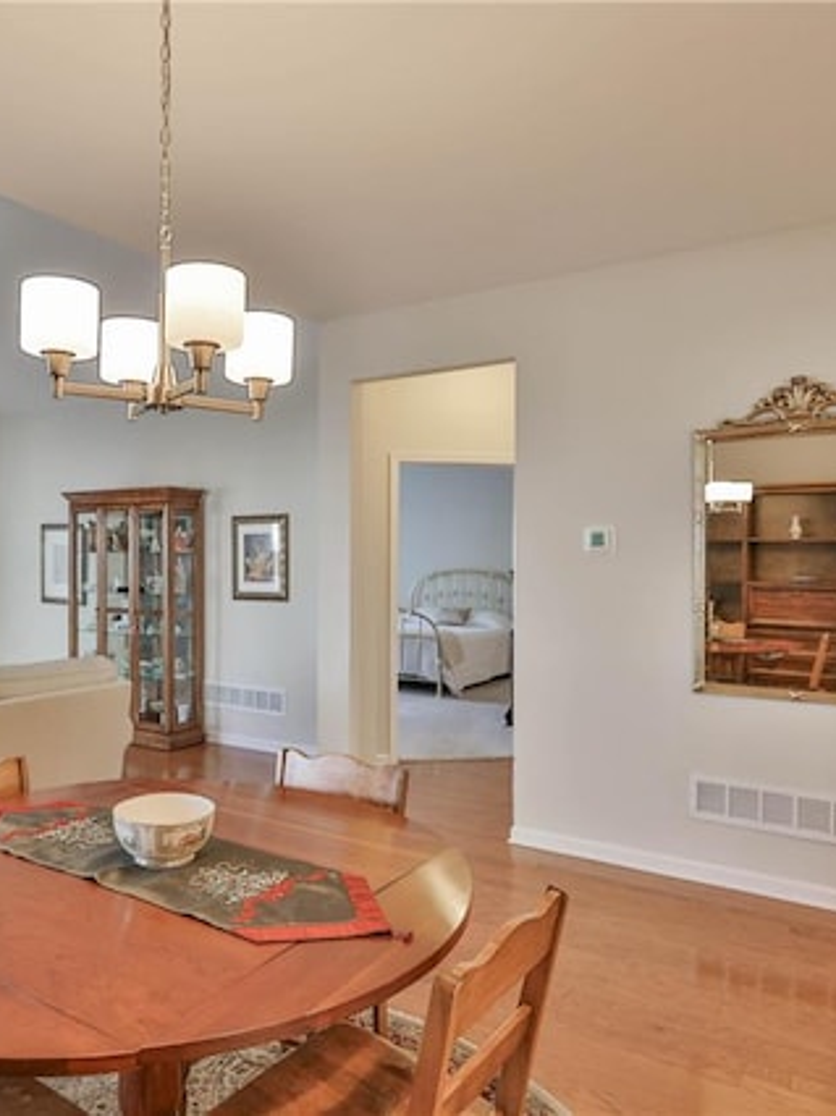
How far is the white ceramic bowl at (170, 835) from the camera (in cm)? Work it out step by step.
Endpoints: (111, 824), (214, 824)
Actual size ≈ 19.2 cm
Size in pixels = 214 − 111 = 103 px
Focal length ≈ 850 px
Depth = focal length × actual size / size in pixels = 850 × 19.2 / 103 = 158.4 cm
